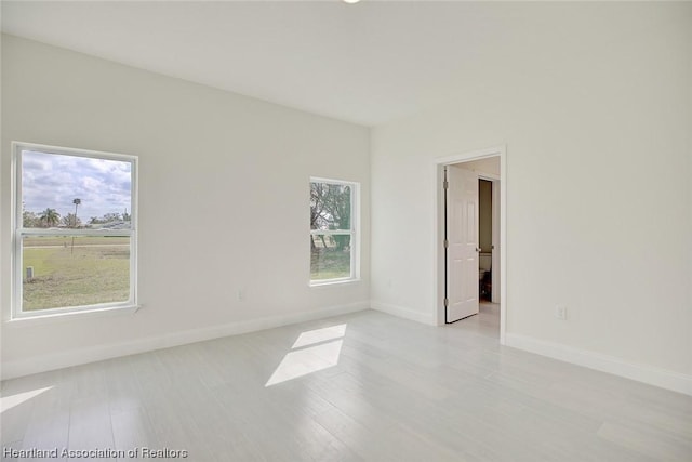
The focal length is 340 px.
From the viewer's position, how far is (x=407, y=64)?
3.18 m

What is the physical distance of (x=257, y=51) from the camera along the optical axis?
2982mm

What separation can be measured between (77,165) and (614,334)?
16.6ft

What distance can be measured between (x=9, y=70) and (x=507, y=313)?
5074 mm

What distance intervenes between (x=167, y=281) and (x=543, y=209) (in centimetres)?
390

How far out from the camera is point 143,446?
192 centimetres

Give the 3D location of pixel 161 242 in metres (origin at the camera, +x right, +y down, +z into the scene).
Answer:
(-1.91, 0.12, 3.47)

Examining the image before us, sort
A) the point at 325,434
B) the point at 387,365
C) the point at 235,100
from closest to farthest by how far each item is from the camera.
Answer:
the point at 325,434
the point at 387,365
the point at 235,100

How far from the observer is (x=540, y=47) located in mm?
2873

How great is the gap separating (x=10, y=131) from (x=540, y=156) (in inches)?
186

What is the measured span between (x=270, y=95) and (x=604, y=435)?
4.24m

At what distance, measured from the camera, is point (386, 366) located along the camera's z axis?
305cm

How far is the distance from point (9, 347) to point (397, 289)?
4.10m

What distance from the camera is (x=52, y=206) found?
3021 millimetres

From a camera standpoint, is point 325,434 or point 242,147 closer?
point 325,434

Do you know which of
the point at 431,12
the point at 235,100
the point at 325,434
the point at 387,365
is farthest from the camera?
the point at 235,100

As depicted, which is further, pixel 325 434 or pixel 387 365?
pixel 387 365

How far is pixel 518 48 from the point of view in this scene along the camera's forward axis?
2900mm

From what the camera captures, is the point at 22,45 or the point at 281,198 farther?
the point at 281,198

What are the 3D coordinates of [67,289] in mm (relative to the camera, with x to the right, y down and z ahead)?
(-2563, 538, 3094)

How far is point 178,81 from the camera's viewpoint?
3.58 metres

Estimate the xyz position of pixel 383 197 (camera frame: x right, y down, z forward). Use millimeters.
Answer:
(565, -508, 5090)

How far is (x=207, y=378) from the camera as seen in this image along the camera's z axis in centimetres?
279
